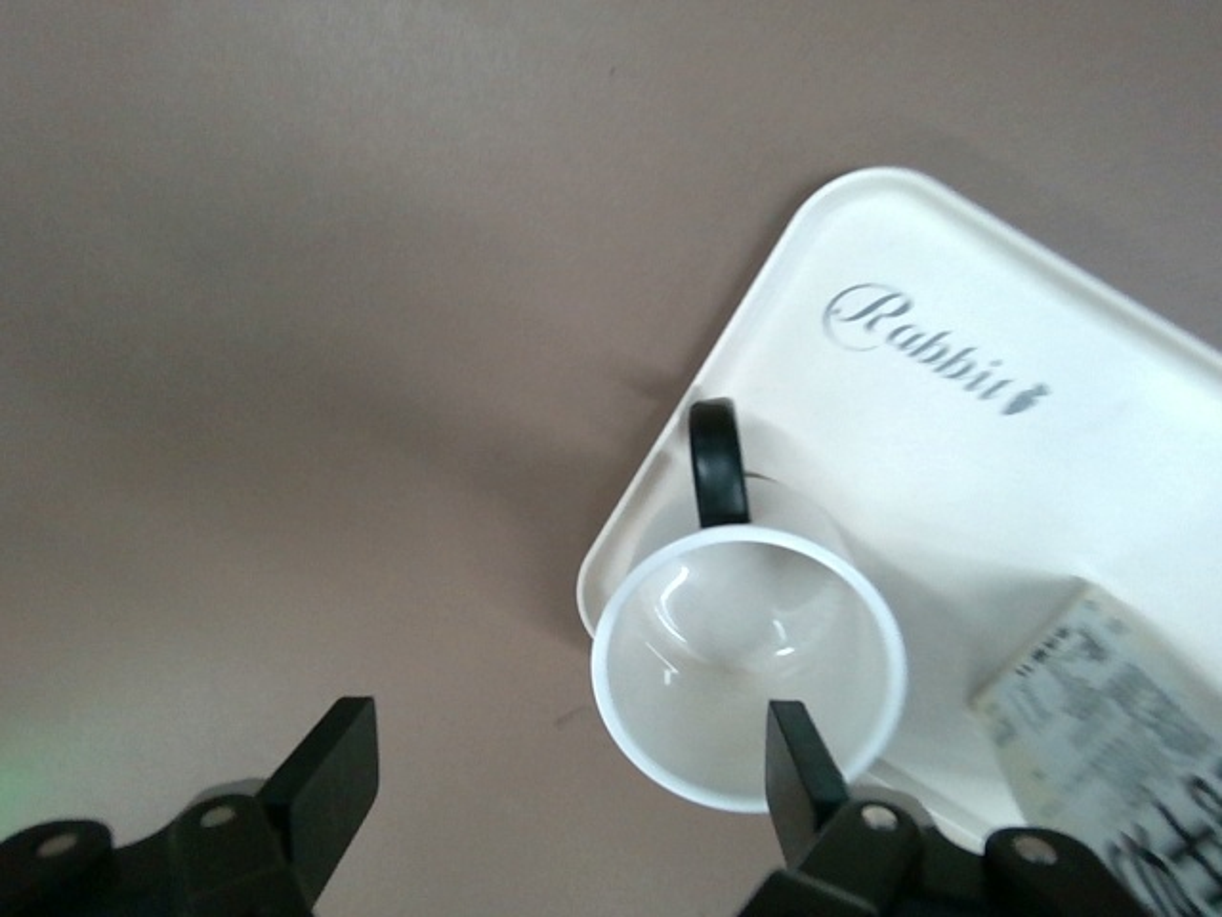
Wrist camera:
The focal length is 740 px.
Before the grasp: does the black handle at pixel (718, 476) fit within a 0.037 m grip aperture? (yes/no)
yes
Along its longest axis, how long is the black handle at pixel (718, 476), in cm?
4.0 cm
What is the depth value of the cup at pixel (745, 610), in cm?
30.9 cm
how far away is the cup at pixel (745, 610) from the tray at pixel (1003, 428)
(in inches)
4.8 in
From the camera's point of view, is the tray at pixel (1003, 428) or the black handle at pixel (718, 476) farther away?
the tray
